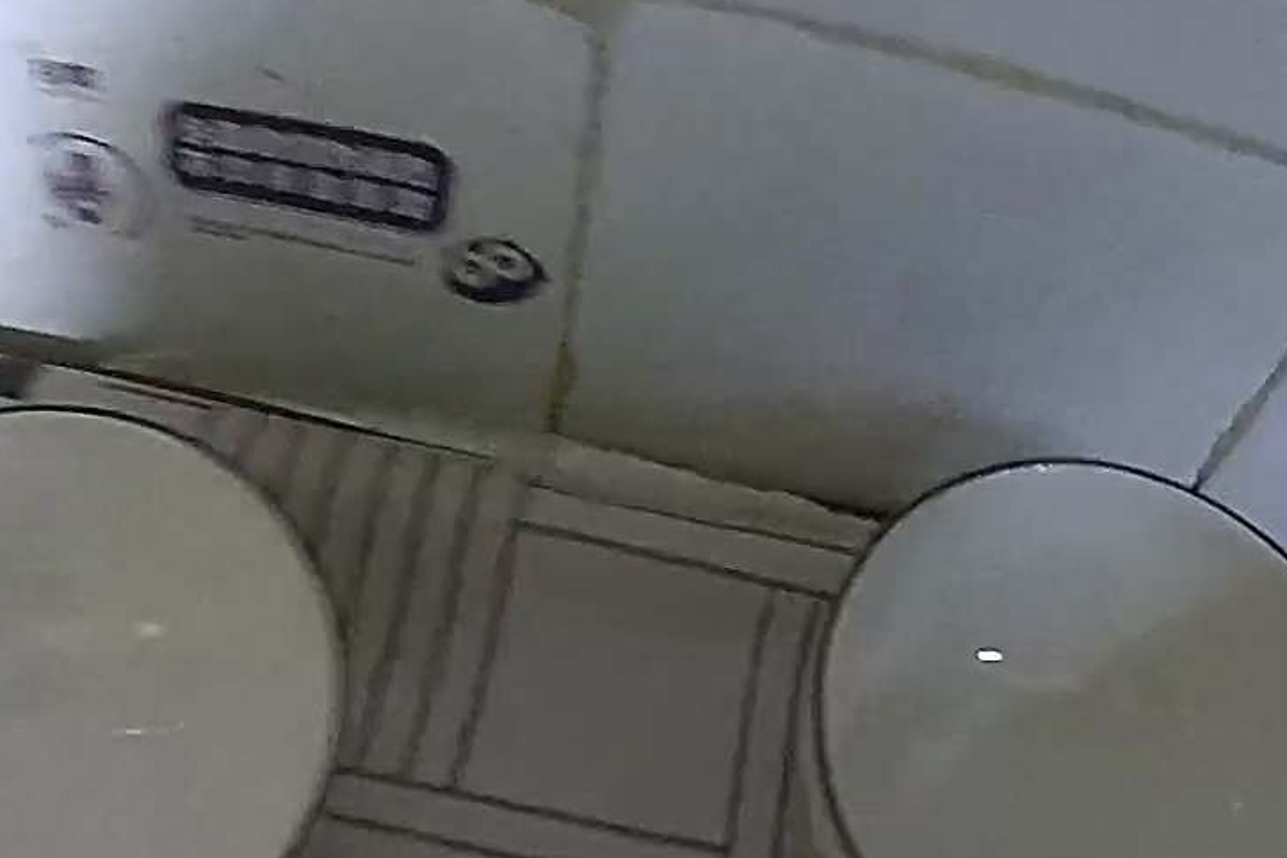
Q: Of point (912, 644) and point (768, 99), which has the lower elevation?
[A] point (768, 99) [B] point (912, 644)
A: [B] point (912, 644)
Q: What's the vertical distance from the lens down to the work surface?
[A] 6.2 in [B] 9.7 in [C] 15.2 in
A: [B] 9.7 in
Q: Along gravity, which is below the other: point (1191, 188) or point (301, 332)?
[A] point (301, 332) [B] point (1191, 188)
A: [A] point (301, 332)
